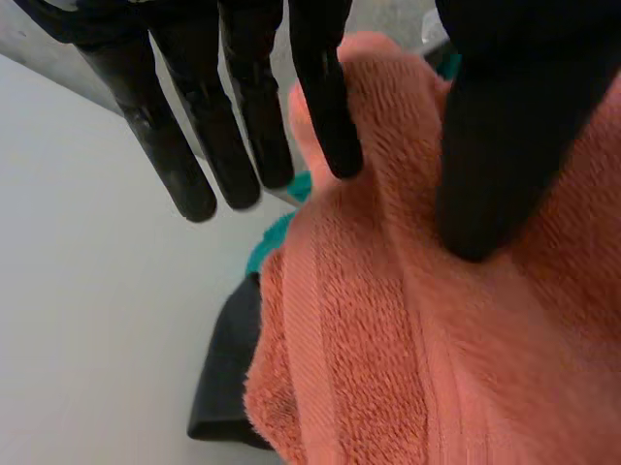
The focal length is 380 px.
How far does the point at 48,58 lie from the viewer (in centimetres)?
49.5

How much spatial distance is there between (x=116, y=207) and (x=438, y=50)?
374 millimetres

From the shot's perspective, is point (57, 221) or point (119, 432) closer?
point (119, 432)

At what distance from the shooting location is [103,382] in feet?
1.137

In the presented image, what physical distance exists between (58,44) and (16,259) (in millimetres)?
299

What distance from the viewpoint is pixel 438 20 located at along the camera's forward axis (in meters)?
0.336

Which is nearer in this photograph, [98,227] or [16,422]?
[16,422]

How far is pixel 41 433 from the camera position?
1.013ft

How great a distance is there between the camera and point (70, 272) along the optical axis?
1.260ft

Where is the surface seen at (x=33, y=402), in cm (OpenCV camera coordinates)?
(-23.4, 14.1, 31.8)

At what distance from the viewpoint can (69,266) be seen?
38.6 cm

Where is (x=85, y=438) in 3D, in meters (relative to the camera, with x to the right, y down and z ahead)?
(-0.191, 0.172, 0.320)

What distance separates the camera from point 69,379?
0.337m

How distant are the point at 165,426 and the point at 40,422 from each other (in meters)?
0.099

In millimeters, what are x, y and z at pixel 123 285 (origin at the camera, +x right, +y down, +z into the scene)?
(-198, 52, 399)

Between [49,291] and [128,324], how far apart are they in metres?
0.080

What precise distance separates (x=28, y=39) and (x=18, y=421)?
1.511 ft

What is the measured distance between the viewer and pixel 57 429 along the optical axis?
0.315 meters

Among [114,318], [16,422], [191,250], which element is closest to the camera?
[16,422]

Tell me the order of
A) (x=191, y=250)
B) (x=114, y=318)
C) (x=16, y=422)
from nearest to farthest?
(x=16, y=422) < (x=114, y=318) < (x=191, y=250)

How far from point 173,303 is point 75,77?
342 mm

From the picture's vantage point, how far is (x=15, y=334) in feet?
1.105

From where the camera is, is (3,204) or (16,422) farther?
(3,204)
